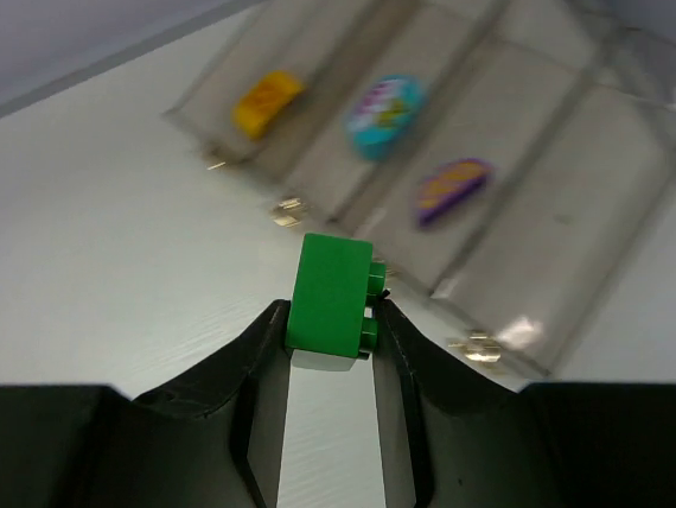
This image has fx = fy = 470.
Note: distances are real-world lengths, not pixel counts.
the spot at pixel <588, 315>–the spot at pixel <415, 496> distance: 302 millimetres
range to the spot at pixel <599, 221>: 333 millimetres
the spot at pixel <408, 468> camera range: 65 millimetres
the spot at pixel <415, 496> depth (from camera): 63 millimetres
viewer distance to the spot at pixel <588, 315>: 319 millimetres
